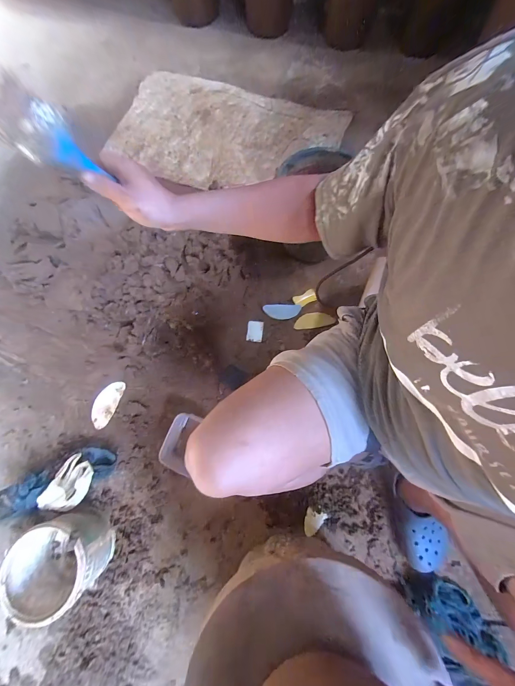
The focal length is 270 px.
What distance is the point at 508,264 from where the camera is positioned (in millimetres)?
171

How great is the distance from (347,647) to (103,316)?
2.828 ft

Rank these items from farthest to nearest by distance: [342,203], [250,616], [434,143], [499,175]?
1. [250,616]
2. [342,203]
3. [434,143]
4. [499,175]

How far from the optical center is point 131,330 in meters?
0.748

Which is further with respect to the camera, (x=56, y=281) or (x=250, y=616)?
(x=56, y=281)

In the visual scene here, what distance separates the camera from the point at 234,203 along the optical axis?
0.403m

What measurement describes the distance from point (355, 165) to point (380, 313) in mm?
174

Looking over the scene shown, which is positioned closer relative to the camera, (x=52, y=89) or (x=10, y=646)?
(x=10, y=646)

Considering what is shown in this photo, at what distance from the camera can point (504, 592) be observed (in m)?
0.413

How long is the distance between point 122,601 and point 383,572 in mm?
636

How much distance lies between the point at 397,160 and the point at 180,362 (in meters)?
0.699

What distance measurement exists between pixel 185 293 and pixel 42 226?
47.5 centimetres

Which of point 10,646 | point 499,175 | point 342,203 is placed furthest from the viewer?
point 10,646

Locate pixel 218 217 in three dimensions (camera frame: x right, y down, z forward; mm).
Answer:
(-64, -201, 417)

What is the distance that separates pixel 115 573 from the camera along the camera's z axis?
68.5cm

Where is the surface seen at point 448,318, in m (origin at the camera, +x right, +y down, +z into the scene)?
(0.156, -0.021, 0.221)

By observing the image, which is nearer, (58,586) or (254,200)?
(254,200)

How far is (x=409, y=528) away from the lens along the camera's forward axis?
650 millimetres

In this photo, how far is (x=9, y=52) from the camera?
3.404ft

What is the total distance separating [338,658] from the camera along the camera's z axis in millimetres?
373

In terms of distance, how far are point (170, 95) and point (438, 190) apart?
4.401ft

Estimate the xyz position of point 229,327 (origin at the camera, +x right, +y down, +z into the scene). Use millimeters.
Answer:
(-86, -49, 800)

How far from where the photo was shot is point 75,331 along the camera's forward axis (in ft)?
2.655
